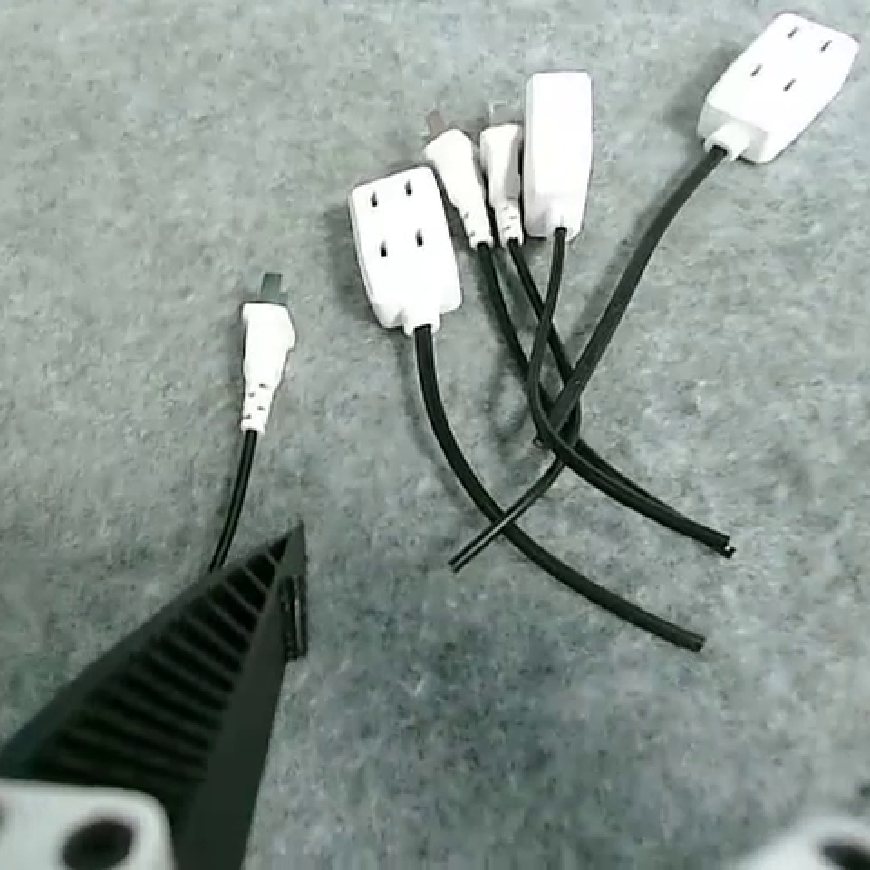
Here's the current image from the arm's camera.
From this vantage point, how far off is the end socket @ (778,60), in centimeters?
It's 26.9 cm away.
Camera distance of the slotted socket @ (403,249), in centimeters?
25.5 cm or so.
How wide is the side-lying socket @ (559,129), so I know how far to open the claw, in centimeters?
I'd estimate 2.1 cm.
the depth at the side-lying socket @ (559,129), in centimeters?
Its depth is about 25.5 cm.
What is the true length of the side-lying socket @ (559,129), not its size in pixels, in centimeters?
5.1 cm end to end.
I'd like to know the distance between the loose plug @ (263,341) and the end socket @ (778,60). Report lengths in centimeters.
That's roughly 19.2 cm.
